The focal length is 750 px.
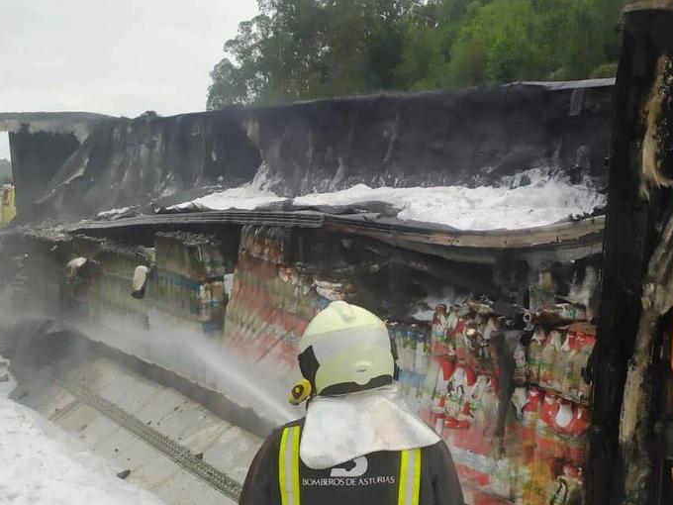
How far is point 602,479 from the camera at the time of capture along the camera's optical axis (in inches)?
144

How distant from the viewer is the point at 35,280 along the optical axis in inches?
464

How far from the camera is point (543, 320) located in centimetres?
413

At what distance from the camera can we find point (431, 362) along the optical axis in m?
4.90

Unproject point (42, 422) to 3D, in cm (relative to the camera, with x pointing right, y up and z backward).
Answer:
(-320, -185, -830)

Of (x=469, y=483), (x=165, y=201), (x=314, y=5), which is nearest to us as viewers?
(x=469, y=483)

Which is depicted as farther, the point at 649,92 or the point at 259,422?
the point at 259,422

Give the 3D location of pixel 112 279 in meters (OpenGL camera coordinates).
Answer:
(-2.88, -0.35, -9.81)

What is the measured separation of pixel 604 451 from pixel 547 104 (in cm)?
261

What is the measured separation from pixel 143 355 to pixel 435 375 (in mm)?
5113

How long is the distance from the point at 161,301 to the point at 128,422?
4.53 ft

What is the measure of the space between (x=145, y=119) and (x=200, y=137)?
175 cm

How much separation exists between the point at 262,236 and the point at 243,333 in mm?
1000

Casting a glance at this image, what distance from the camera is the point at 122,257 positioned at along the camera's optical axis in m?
9.51

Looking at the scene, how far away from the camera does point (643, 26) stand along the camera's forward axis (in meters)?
3.29

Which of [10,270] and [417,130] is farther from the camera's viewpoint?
[10,270]

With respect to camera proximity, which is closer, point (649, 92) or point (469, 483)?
point (649, 92)

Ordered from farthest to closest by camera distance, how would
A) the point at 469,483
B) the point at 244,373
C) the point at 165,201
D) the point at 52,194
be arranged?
1. the point at 52,194
2. the point at 165,201
3. the point at 244,373
4. the point at 469,483

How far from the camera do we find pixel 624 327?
3.56 meters

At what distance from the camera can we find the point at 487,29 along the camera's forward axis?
3653 centimetres

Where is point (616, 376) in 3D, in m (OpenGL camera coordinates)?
(1.35, -0.60, -3.59)

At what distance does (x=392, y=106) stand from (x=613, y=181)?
3600mm

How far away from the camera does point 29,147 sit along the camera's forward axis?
44.3 feet
